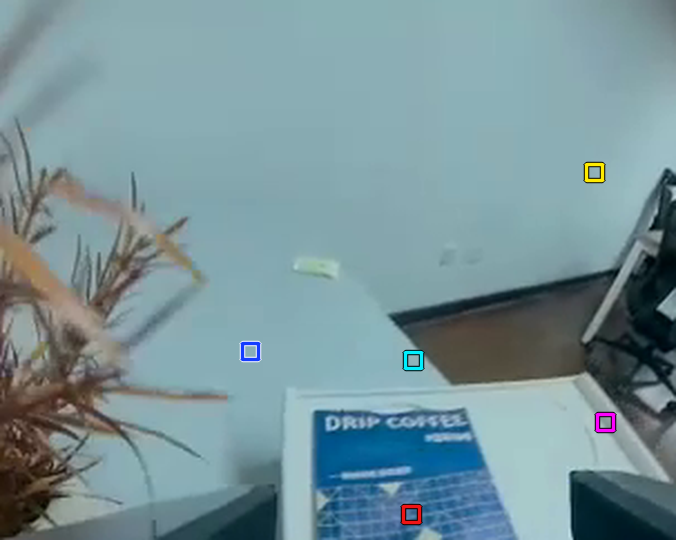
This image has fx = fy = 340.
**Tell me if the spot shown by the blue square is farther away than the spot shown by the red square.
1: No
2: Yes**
2

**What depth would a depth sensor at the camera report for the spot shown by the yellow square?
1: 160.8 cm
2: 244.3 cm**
1

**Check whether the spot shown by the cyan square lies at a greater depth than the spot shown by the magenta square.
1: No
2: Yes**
2

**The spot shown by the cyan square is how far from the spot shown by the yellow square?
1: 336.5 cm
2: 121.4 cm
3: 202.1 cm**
3

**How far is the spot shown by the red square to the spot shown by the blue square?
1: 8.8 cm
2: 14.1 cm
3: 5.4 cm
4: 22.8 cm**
4

